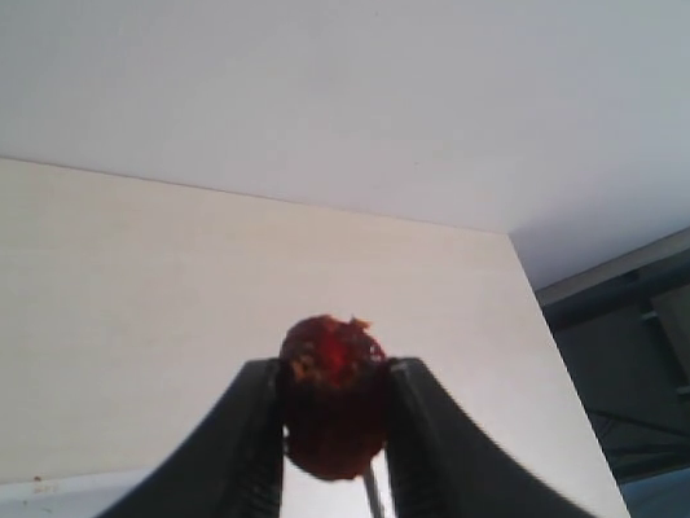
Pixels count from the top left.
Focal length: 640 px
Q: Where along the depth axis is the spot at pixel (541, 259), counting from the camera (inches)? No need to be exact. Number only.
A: 41
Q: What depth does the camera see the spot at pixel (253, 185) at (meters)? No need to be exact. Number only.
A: 0.45
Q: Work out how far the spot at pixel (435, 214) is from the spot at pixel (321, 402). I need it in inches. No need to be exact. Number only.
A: 21
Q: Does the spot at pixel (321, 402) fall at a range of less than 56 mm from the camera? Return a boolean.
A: False
